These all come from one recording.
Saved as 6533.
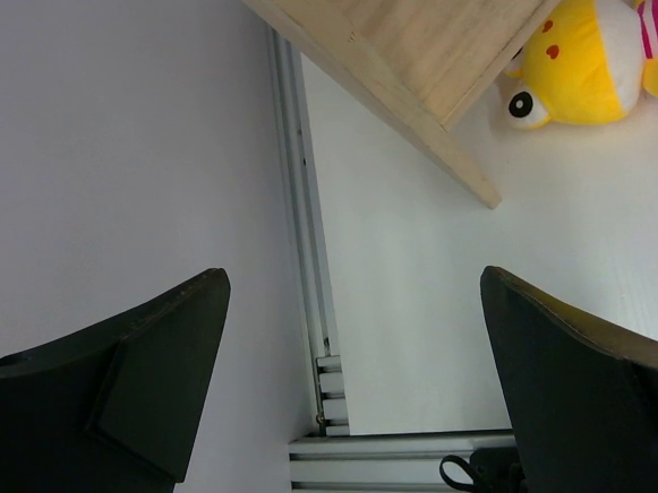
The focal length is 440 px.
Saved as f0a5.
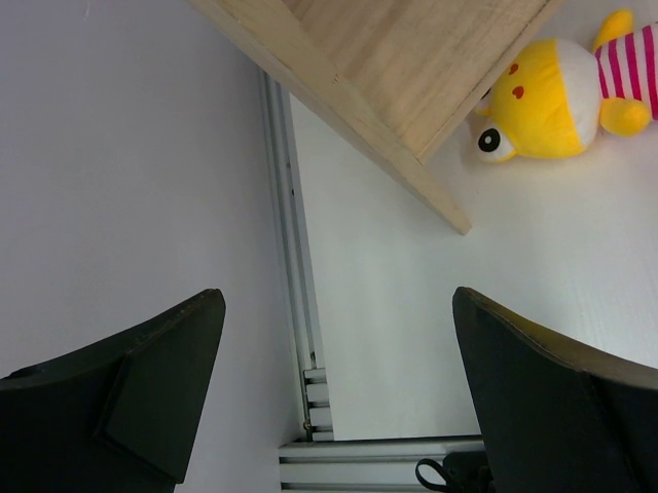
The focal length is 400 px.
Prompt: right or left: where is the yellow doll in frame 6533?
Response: right

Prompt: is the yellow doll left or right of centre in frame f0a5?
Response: right

